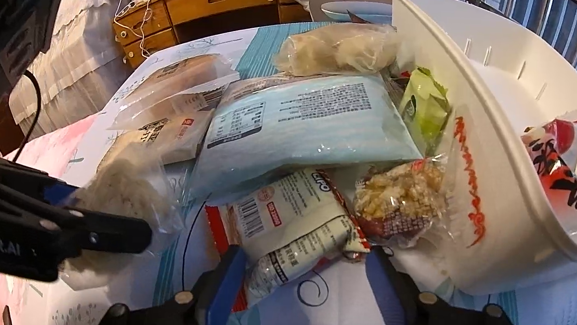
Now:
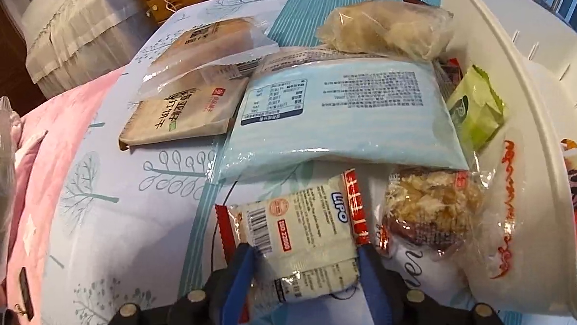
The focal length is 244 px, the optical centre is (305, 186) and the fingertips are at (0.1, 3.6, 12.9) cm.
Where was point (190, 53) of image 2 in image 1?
[161, 85]
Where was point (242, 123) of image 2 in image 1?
[208, 146]
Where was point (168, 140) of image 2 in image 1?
[143, 167]
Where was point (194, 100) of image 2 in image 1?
[166, 130]
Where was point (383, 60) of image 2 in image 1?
[335, 77]
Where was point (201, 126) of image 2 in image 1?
[172, 150]
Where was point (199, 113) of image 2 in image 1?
[171, 140]
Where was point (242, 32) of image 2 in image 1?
[207, 64]
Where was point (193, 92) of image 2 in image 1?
[164, 123]
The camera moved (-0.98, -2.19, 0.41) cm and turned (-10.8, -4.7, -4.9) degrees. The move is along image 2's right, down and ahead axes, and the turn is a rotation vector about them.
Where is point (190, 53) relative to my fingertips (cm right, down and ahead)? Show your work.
Match in image 1: (161, 85)
Lens distortion: large, but it mostly cancels out here
Without the rotation = (161, 85) rotated by (10.8, 4.7, 4.9) degrees = (185, 20)
Shift in y = 20 - 53 = -33 px
Pixels from centre = 20 - 186 = -166 px
Depth = (focal length × move down - pixels from centre × move ahead) / shift = (244 × (-2.19) - (-166) × 0.41) / (-33) = (-534.36 - (-68.06)) / (-33) = -466.3 / (-33) = 14.1 cm
Right of the camera ≈ -8.2 cm
Down from the camera ≈ -9.5 cm
Offset = (right, down, depth) - fingertips = (-8.2, -9.5, 14.1) - (0.1, 3.6, 12.9) = (-8.3, -13.1, 1.2) cm
Would the fingertips close on that exact spot? no
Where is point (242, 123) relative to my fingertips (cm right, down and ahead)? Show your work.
Match in image 1: (208, 146)
Lens distortion: small
Without the rotation = (208, 146) rotated by (10.8, 4.7, 4.9) degrees = (232, 91)
Shift in y = 91 - 123 = -32 px
Pixels from centre = 91 - 186 = -95 px
Depth = (focal length × move down - pixels from centre × move ahead) / shift = (244 × (-2.19) - (-95) × 0.41) / (-32) = (-534.36 - (-38.95)) / (-32) = -495.41 / (-32) = 15.5 cm
Right of the camera ≈ -4.2 cm
Down from the camera ≈ -4.2 cm
Offset = (right, down, depth) - fingertips = (-4.2, -4.2, 15.5) - (0.1, 3.6, 12.9) = (-4.3, -7.8, 2.6) cm
Would the fingertips close on that exact spot? no
